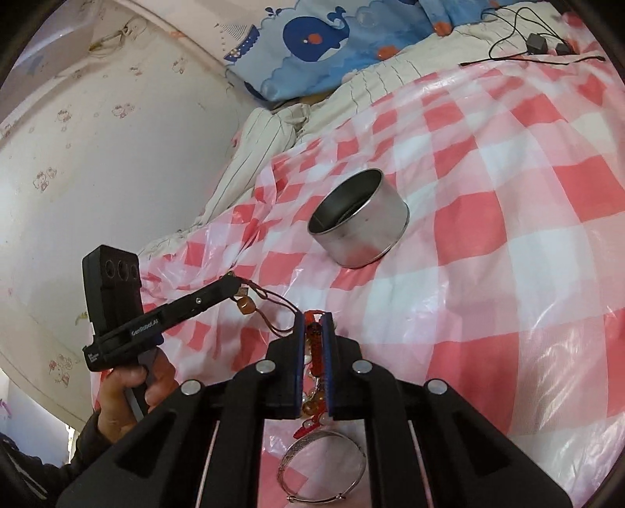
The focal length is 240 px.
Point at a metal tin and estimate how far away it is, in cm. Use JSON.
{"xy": [363, 217], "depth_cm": 19.7}
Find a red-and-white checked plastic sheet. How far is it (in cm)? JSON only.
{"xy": [498, 295], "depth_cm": 10.6}
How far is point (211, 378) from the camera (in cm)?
27.6
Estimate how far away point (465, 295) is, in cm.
12.5
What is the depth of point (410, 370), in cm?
12.7
